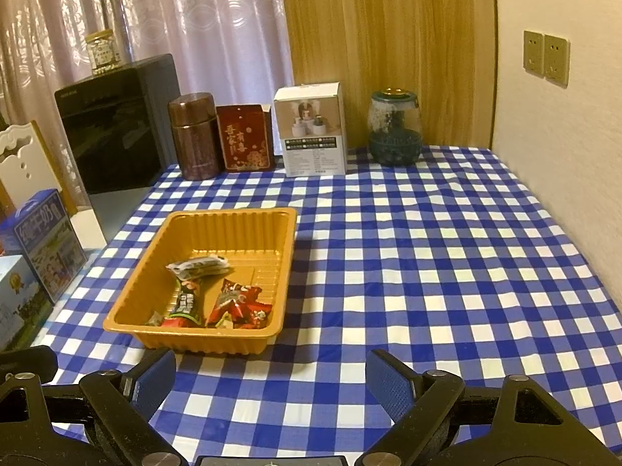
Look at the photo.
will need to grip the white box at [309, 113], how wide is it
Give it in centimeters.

14.1 centimeters

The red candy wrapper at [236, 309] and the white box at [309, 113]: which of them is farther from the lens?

The white box

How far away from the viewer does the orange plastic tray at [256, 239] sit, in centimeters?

61.0 centimeters

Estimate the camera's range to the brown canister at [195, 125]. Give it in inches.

31.6 inches

